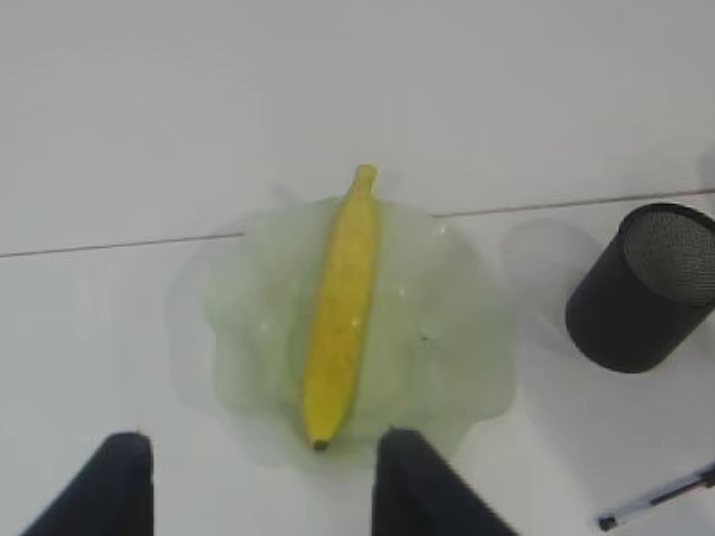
**Question:** Is a small leftward camera yaw a good way to centre the pen holder located at (669, 267)?
(A) no (B) yes
**Answer:** A

**Question:** Does a rightward nudge carry the pen holder located at (669, 267) away from the centre or toward the centre of the image?
(A) away from the centre (B) toward the centre
**Answer:** A

